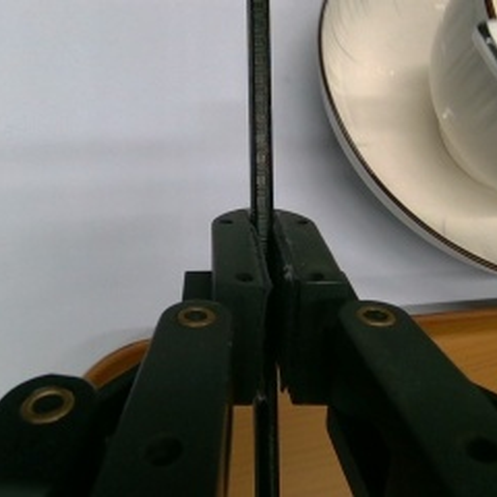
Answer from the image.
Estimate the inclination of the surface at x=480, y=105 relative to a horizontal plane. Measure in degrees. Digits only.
78

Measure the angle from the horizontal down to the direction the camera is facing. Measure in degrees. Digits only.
66

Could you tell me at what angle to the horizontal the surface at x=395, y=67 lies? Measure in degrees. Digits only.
10

